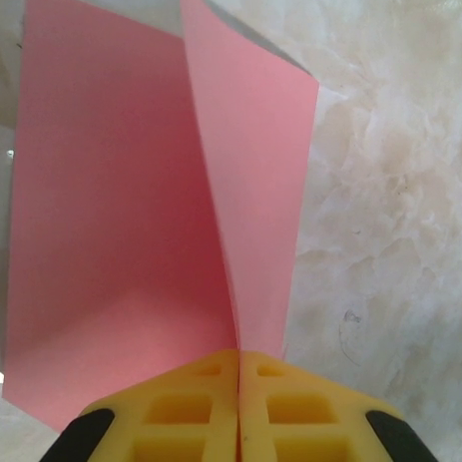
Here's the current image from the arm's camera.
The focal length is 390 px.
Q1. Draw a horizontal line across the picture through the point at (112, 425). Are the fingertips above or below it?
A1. Above

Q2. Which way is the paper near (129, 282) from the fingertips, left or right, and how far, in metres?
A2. Left: 0.033m

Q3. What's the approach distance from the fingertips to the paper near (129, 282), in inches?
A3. 1.1in

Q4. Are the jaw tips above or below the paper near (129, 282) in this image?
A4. Below

